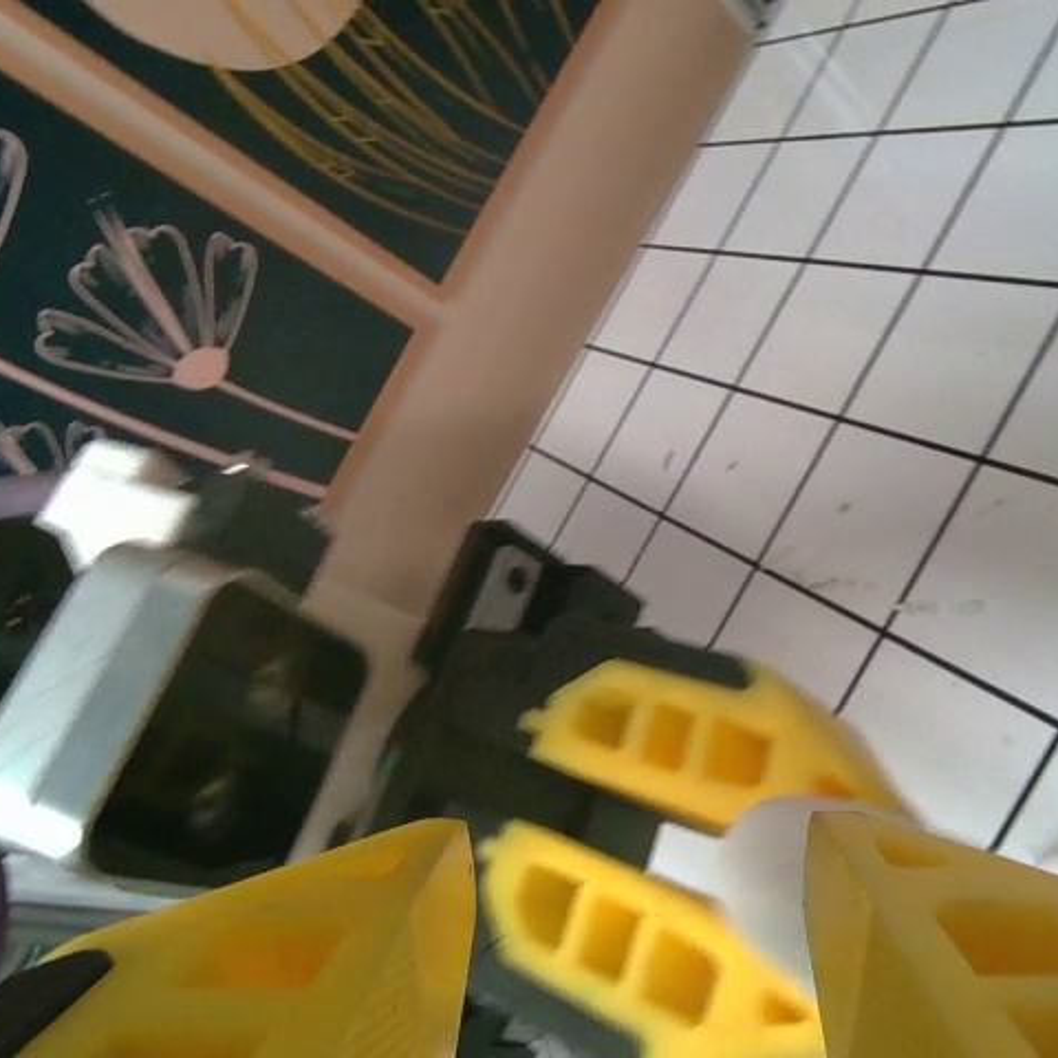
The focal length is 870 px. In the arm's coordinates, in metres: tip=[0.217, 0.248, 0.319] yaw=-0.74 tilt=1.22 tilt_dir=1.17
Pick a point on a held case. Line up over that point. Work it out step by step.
Held case: at (779, 871)
Where the gripper would land: (767, 897)
Gap right in the picture ~ 0.002 m
Gap up in the picture ~ 0.002 m
Picture right, in the arm's axes = (cos(yaw), sin(yaw)) = (cos(-0.74), sin(-0.74)) = (0.738, -0.674)
Picture up, in the arm's axes = (-sin(yaw), cos(yaw)) = (0.674, 0.738)
Move = gap right * picture right + gap up * picture up = 0.002 * (0.738, -0.674) + 0.002 * (0.674, 0.738) = (0.003, 0.000) m
Goal = tip + move = (0.217, 0.248) + (0.003, 0.000) = (0.220, 0.248) m
Length of the move = sqrt(0.003**2 + 0.000**2) = 0.003 m
Lined up already (within 0.02 m)? 0.003 < 0.02, so yes
